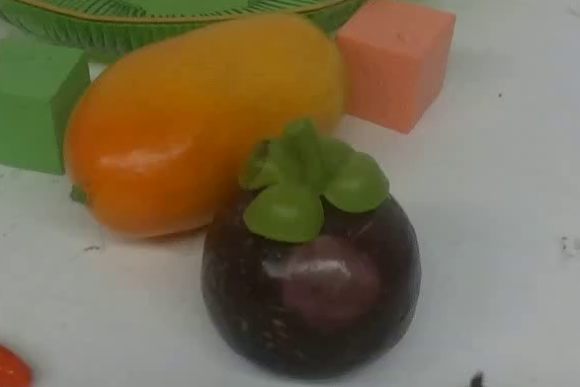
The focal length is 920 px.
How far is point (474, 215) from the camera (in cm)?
32.5
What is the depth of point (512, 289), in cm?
29.9
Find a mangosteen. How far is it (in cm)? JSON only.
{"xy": [312, 265], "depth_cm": 23.8}
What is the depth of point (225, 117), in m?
0.285
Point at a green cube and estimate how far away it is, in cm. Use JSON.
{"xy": [28, 83], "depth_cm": 32.8}
